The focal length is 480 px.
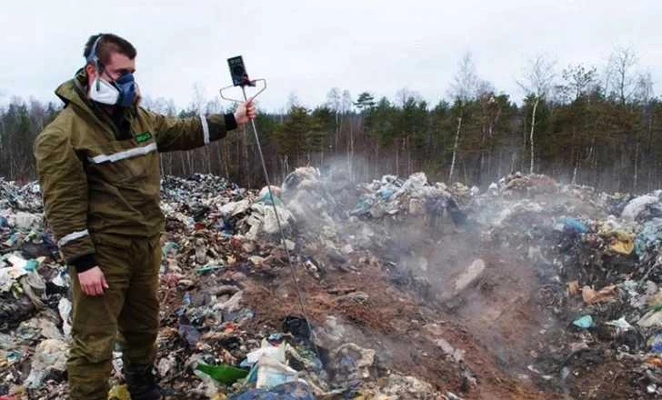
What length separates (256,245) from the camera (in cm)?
643

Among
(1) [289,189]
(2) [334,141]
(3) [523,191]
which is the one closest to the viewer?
(1) [289,189]

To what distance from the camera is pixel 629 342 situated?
16.3ft

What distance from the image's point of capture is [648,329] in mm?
5020

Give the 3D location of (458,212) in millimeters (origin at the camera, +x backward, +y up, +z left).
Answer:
(-8352, -221, -2217)

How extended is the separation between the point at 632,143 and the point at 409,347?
23862 millimetres

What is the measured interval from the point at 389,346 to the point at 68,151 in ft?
9.95

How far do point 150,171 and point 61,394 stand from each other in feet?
5.04

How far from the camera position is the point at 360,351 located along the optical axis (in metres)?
3.48

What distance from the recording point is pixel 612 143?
22.2 meters

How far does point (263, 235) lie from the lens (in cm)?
681

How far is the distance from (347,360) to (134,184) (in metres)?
1.93

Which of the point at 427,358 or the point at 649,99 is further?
the point at 649,99

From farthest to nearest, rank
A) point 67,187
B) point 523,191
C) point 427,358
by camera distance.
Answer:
point 523,191 → point 427,358 → point 67,187

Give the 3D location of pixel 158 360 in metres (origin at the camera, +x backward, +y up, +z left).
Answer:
(-3.10, -1.03, 1.11)

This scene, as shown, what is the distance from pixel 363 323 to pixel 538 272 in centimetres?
375

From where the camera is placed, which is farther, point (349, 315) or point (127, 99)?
point (349, 315)

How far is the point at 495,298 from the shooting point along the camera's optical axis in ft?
21.0

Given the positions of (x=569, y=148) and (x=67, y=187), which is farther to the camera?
(x=569, y=148)

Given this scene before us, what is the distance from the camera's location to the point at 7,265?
16.1ft

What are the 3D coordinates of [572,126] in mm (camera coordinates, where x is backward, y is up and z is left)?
(-22156, 3376, -11080)

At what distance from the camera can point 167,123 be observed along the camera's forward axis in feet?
8.41

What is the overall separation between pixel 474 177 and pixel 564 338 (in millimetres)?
21014
